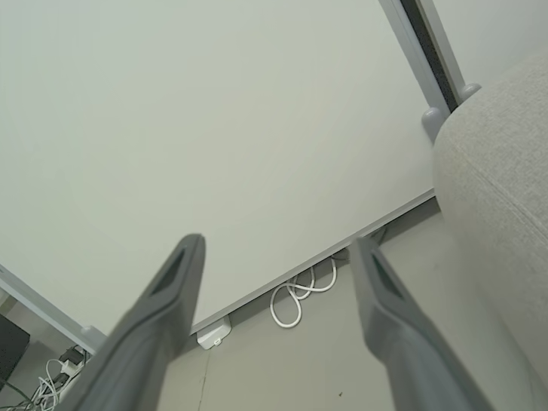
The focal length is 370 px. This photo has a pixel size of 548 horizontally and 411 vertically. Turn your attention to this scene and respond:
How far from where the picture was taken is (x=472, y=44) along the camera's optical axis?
2.158ft

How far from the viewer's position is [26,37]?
626 mm

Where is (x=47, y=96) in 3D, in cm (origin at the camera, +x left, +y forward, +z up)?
(40.6, 67.2, 19.6)

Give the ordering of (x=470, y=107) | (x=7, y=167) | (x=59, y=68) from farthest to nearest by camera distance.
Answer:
(x=7, y=167) → (x=59, y=68) → (x=470, y=107)

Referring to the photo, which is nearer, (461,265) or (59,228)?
(461,265)

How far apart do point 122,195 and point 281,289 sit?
0.460m

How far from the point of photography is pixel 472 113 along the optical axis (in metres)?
0.410

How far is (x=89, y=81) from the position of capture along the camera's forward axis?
66.4 centimetres

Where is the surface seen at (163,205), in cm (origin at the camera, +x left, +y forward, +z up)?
(23.4, 78.3, -0.1)

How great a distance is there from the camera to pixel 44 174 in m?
0.742

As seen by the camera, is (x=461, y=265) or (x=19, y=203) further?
(x=19, y=203)

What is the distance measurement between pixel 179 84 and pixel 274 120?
7.08 inches

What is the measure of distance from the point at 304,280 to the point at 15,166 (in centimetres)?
68.2

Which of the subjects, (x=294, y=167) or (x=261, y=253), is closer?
(x=294, y=167)

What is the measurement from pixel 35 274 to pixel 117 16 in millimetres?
605

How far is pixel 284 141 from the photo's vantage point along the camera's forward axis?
2.386 ft

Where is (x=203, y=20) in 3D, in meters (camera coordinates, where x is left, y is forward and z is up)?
(0.118, 0.627, 0.305)

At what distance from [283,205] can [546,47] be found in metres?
0.510

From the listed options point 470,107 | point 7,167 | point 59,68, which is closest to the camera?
point 470,107

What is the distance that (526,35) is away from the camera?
65.1 centimetres

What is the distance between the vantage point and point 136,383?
65 millimetres

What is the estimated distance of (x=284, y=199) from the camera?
2.580 feet

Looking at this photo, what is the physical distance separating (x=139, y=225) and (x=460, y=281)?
656 mm
